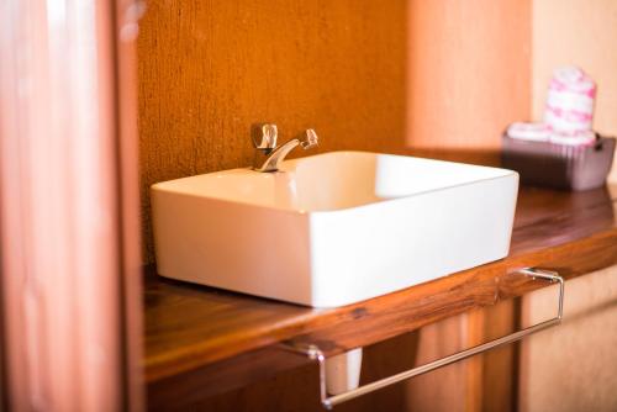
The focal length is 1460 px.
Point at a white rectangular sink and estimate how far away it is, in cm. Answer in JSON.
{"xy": [333, 226], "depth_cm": 205.0}
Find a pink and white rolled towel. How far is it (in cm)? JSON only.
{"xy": [570, 101], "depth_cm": 293.0}
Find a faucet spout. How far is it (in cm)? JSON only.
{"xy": [281, 152], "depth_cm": 241.3}
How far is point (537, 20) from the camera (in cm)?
308.7
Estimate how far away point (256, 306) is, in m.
2.121
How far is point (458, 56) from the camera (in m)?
2.926
